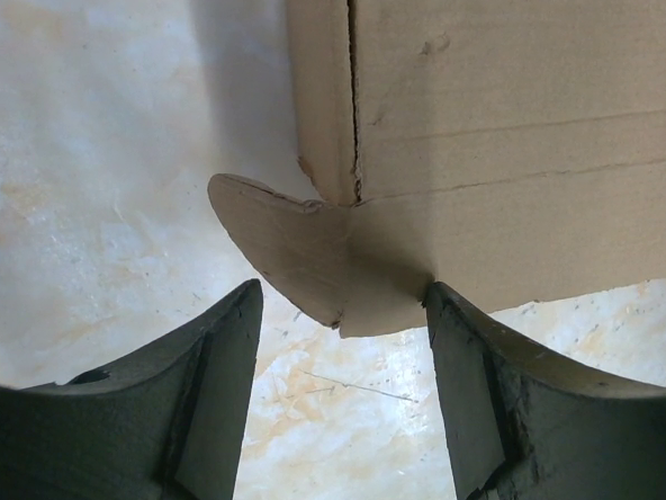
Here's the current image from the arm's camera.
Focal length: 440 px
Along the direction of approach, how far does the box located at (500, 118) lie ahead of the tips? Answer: about 0.026 meters
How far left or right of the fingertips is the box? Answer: 0.043 meters right
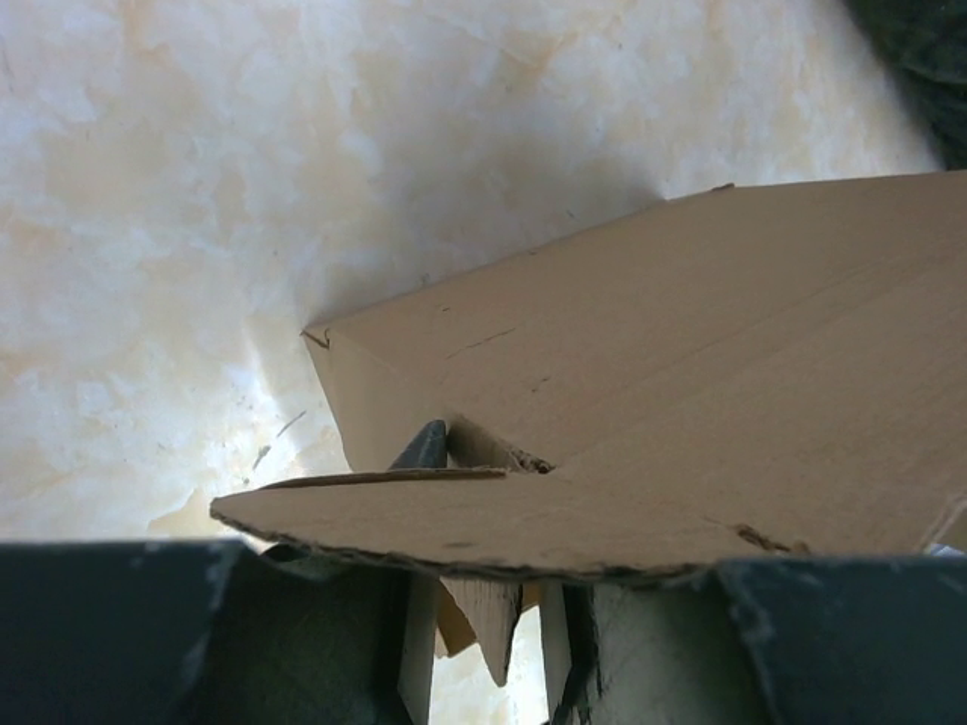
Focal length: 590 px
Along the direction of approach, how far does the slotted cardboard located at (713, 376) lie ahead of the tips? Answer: about 0.007 meters
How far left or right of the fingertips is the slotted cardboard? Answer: 0.052 meters right
